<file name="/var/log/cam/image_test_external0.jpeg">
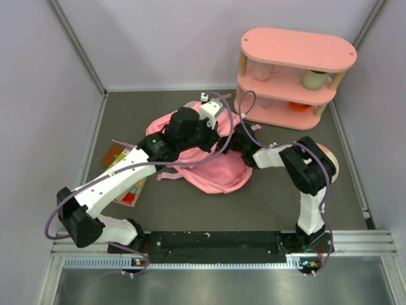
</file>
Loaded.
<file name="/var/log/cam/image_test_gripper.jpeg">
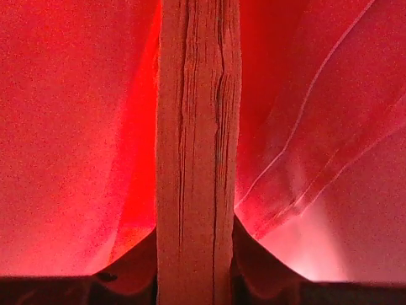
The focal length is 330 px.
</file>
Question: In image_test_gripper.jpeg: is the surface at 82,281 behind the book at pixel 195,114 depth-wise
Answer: No.

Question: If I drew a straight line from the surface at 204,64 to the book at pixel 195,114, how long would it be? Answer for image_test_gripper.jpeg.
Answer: It comes to 1 cm.

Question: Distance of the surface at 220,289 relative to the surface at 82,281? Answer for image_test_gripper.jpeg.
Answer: 5 cm or so.

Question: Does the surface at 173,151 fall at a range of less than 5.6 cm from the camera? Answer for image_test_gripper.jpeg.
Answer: No.

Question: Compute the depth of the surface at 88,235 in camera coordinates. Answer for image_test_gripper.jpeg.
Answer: Close to 19 cm.

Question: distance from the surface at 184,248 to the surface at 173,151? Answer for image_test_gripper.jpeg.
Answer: Close to 2 cm.

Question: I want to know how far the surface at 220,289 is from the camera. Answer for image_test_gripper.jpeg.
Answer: That's 8 cm.

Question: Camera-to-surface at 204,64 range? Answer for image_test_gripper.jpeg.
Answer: 7 cm.

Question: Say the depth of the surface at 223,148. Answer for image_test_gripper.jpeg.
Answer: The depth is 8 cm.

